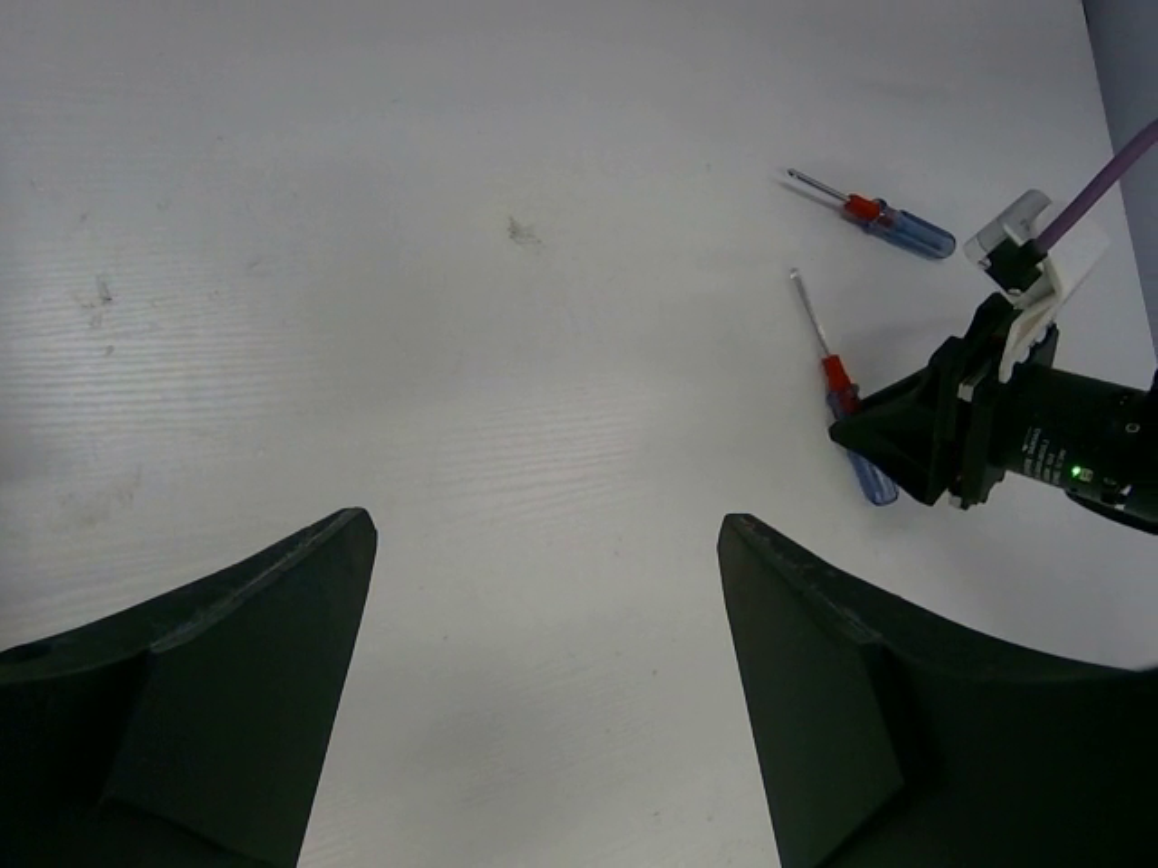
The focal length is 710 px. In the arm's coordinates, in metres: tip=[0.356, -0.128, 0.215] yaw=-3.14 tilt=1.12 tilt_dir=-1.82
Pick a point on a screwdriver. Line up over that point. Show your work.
Screwdriver: at (874, 216)
Where the gripper would land: (363, 546)
Gap right in the picture ≈ 0.320 m
Gap up in the picture ≈ 0.226 m
Picture right, in the arm's axes = (cos(yaw), sin(yaw)) = (cos(-3.14), sin(-3.14)) = (-1.000, -0.002)
Picture up, in the arm's axes = (-sin(yaw), cos(yaw)) = (0.002, -1.000)
Move = gap right × picture right + gap up × picture up = 0.320 × (-1.000, -0.002) + 0.226 × (0.002, -1.000) = (-0.320, -0.227) m
New position = tip + move = (0.356, -0.128) + (-0.320, -0.227) = (0.036, -0.355) m
Length of the move = √((-0.320)² + (-0.227)²) = 0.392 m
Lined up before the move (within 0.02 m)? 0.392 ≥ 0.02, so no
